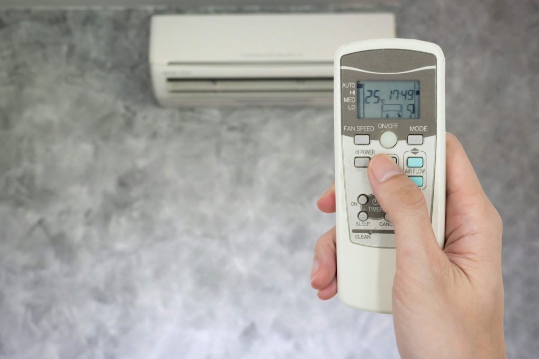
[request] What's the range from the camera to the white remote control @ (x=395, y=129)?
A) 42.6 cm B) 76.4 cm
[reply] A
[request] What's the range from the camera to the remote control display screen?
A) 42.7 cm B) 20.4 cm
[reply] A
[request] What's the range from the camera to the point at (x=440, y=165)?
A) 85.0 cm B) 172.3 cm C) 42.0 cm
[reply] C
